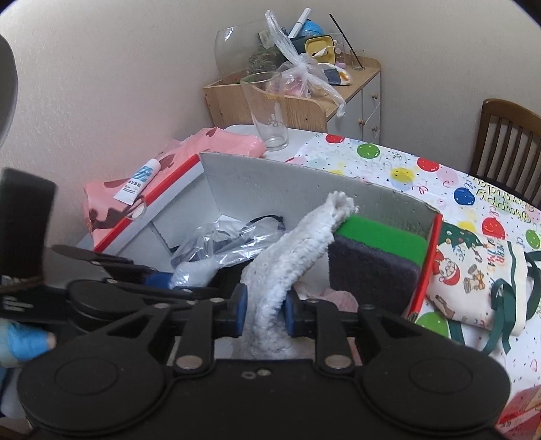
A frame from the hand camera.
From the camera, how far is pixel (x=235, y=111)? (in inches) No need to be exact. Roughly 22 inches.
From the camera, how far is pixel (x=287, y=172)? (in inches) No need to be exact. Roughly 9 inches.
From the camera, how far is pixel (x=378, y=147)? (in inches) No need to be exact. Roughly 16 inches.
From the camera, how far is pixel (x=353, y=149)? (in inches) No need to be exact. Roughly 16 inches.
From the camera, how far is pixel (x=337, y=166)? (in inches) No need to be exact. Roughly 15 inches.
From the camera, how far is pixel (x=175, y=173)? (in inches) No need to be exact. Roughly 11 inches.
Let me know the depth of pixel (x=130, y=148). (in inches) No need to be exact. Roughly 19 inches.
